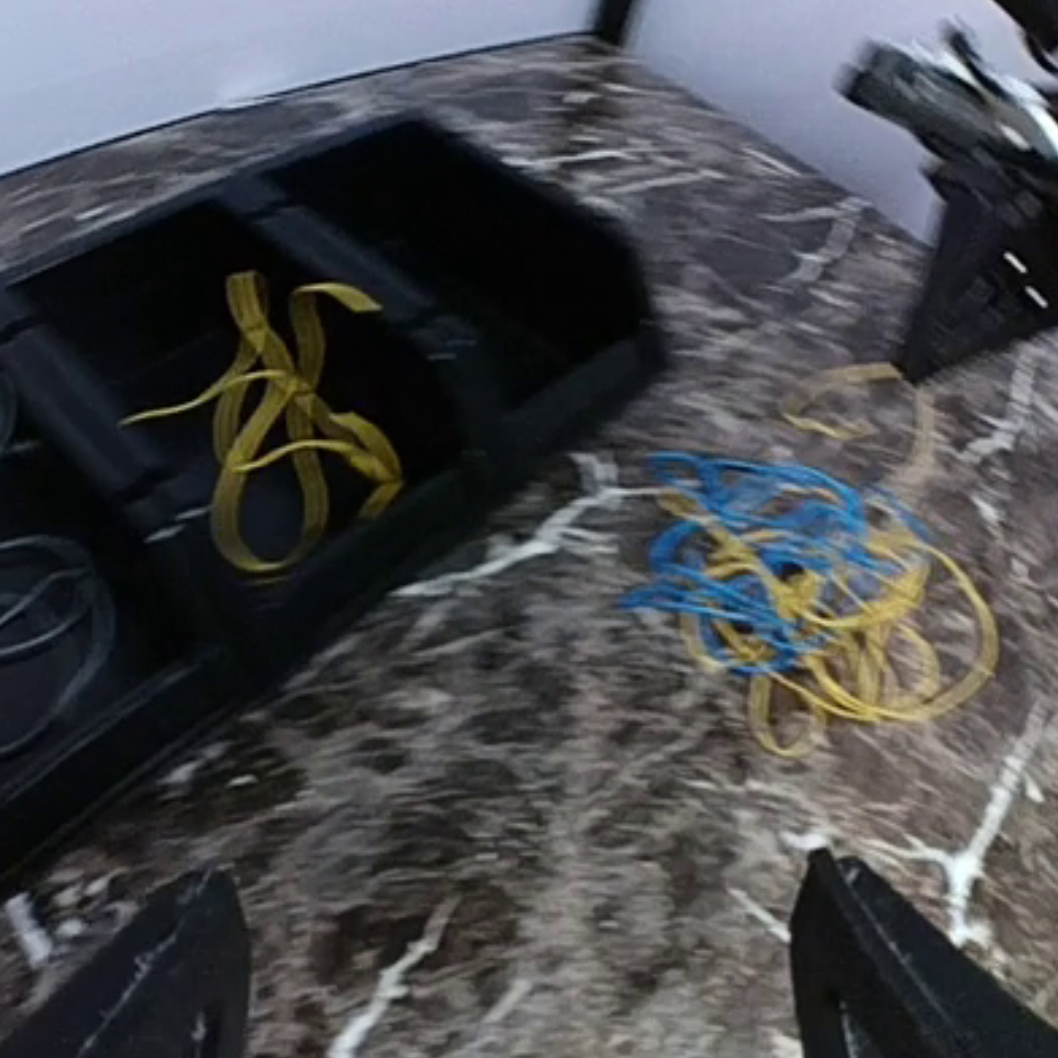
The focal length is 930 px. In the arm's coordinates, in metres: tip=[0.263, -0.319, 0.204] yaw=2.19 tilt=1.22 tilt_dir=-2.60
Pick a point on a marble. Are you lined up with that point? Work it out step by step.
Marble: pixel (514, 843)
Where the gripper would land, going straight down: below the image
Gap right in the image ≈ 0.038 m
Gap up in the image ≈ 0.081 m
Image right, in the arm's axes = (cos(yaw), sin(yaw)) = (cos(2.19), sin(2.19)) = (-0.580, 0.814)
Image up, in the arm's axes = (-sin(yaw), cos(yaw)) = (-0.814, -0.580)
Move = gap right × image right + gap up × image up = 0.038 × (-0.580, 0.814) + 0.081 × (-0.814, -0.580) = (-0.088, -0.016) m
Target = tip + move = (0.263, -0.319) + (-0.088, -0.016) = (0.175, -0.335) m
Distance to move = √((-0.088)² + (-0.016)²) = 0.089 m
Lined up (within 0.02 m)? 0.089 ≥ 0.02, so no
